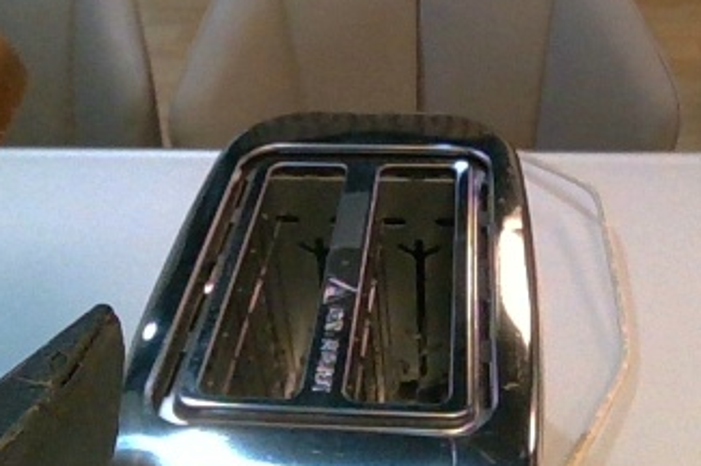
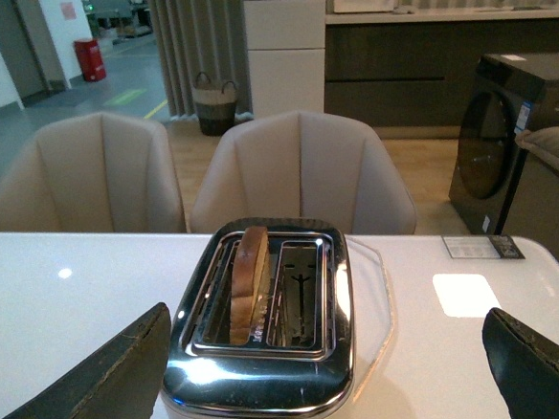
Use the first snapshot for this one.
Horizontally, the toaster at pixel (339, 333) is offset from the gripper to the left.
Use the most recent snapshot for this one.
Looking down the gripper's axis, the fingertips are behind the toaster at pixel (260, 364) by 12.0 cm.
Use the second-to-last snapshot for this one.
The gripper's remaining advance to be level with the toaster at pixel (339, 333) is 17.3 cm.
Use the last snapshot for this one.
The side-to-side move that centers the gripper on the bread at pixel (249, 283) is 4.7 cm to the left.
